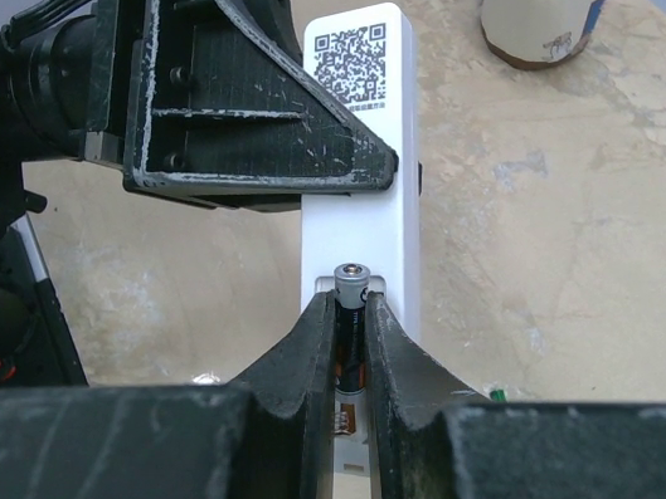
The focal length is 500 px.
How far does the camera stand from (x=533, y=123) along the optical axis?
488 millimetres

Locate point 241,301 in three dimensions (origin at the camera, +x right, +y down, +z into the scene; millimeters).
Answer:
(-81, 46, 443)

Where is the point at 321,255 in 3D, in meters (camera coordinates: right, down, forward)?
(-0.003, 0.002, 0.158)

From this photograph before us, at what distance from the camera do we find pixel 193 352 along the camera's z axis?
429mm

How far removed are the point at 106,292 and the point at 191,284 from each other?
79 millimetres

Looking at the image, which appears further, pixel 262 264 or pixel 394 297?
pixel 262 264

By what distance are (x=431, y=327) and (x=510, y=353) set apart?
69 millimetres

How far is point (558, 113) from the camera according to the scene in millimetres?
491

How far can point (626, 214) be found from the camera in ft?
1.457

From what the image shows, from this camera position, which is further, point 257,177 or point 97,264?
point 97,264

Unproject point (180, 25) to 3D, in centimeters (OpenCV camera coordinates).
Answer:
(-5.2, -7.6, 16.9)

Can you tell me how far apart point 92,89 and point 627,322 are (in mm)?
424

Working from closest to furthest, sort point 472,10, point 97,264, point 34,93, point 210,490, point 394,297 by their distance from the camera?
point 210,490 → point 394,297 → point 34,93 → point 97,264 → point 472,10

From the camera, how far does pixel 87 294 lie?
0.457 metres

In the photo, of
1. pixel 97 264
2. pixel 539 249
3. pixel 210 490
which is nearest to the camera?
pixel 210 490

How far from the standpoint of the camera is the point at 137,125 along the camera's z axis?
16.1 cm

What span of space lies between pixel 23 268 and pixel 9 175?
257 mm

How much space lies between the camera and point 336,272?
0.463ft

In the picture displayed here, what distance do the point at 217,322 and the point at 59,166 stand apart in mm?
243

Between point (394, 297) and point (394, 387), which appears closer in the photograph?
point (394, 387)

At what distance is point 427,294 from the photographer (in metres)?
0.431

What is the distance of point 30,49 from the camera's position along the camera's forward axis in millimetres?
200

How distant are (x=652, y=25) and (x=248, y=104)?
1.852ft
